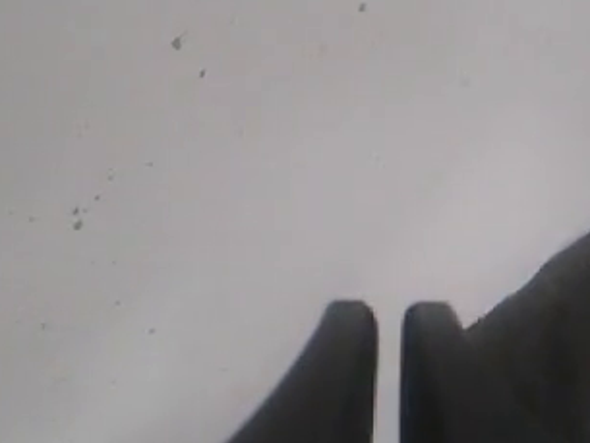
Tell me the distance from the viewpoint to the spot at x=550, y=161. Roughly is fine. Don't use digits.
fifty-eight centimetres
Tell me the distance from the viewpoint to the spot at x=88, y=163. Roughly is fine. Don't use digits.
fifty-eight centimetres
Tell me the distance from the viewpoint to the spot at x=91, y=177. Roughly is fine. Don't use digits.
fifty-eight centimetres
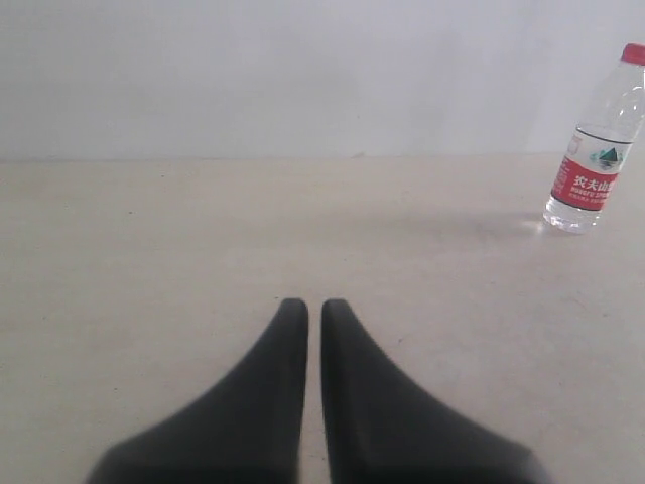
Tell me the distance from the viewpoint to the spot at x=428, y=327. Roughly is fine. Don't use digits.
forty-four centimetres
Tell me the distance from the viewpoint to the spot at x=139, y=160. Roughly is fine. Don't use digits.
sixty-six centimetres
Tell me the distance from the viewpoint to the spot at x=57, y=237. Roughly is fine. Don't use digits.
forty-eight centimetres
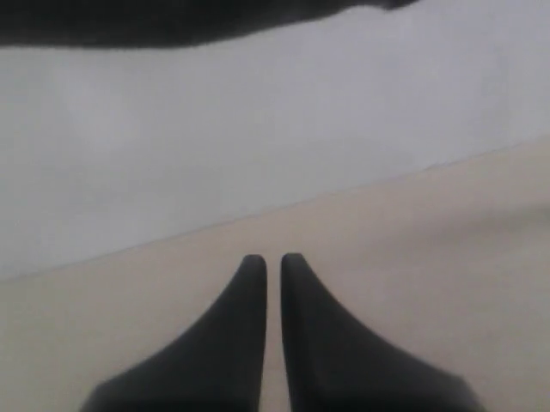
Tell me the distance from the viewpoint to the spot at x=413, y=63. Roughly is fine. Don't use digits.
sixty-six centimetres
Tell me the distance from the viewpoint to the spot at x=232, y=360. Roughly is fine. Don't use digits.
six centimetres
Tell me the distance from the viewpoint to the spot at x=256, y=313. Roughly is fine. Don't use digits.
eight centimetres
